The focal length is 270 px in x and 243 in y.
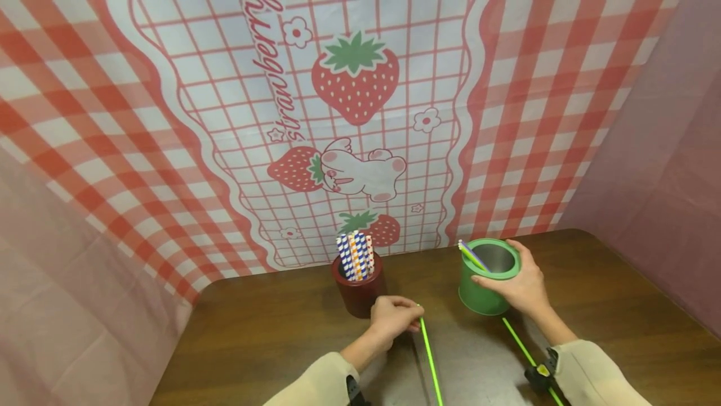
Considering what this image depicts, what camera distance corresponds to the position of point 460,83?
413 mm

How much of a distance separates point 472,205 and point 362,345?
0.397 meters

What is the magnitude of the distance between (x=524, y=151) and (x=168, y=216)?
72.9cm

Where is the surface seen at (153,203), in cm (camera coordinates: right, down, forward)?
(-39.7, 0.3, 53.9)

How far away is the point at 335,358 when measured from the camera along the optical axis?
1.262 ft

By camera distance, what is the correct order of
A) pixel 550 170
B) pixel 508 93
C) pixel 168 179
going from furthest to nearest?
pixel 550 170 > pixel 168 179 > pixel 508 93

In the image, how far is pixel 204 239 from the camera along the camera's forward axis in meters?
0.628

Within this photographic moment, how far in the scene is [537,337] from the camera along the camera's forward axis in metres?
0.496

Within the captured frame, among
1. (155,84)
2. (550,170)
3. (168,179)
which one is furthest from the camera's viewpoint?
(550,170)

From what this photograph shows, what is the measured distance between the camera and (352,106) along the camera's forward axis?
41.9 centimetres

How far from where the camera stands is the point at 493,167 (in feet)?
1.783

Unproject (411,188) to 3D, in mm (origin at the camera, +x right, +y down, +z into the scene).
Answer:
(115, -30, 549)

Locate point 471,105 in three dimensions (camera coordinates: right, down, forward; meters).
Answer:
(0.189, -0.172, 0.441)

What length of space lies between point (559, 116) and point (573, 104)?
0.026 metres

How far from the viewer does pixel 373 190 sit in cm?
54.5

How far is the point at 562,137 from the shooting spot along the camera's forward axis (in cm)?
51.7

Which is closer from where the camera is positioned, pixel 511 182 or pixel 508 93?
pixel 508 93

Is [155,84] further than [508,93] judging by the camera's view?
No

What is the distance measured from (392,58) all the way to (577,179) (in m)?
0.505

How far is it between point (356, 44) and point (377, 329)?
45.5 cm

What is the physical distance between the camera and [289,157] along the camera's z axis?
19.22 inches

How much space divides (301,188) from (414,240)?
0.321 meters

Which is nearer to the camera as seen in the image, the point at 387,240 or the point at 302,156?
the point at 302,156
